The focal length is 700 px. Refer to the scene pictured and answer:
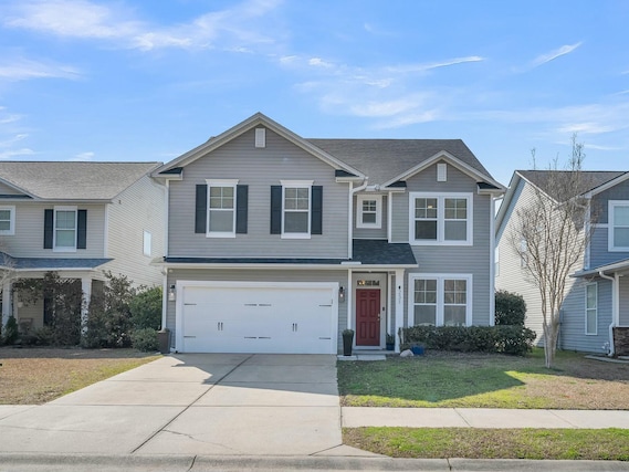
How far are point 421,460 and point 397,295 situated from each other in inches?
533

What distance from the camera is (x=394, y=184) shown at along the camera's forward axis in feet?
75.7

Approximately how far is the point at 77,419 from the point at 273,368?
692cm

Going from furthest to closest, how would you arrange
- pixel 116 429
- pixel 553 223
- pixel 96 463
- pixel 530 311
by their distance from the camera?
pixel 530 311
pixel 553 223
pixel 116 429
pixel 96 463

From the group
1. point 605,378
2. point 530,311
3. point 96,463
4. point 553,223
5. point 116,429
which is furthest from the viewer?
point 530,311

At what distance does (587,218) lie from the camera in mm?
21914

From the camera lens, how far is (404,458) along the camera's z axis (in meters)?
8.94

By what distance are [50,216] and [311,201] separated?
447 inches

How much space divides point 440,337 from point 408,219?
417 cm

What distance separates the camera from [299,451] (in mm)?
9366

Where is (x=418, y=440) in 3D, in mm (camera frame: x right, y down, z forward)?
(1433, 2820, 9604)

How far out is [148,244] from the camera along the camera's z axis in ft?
106

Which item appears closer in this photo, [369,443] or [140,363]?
[369,443]

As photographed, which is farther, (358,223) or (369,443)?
(358,223)

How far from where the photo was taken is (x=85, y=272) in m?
25.6

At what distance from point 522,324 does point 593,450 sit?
1798cm

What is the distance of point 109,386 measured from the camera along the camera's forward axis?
15.0m

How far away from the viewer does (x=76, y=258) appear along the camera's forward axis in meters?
26.9

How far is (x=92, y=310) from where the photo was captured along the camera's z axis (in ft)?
79.3

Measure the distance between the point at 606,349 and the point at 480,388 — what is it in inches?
408

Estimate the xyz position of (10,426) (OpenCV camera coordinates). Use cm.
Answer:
(-468, 293, 1086)

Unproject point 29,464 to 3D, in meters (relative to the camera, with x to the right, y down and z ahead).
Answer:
(-3.63, 2.91, 8.96)

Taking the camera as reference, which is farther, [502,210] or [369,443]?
[502,210]
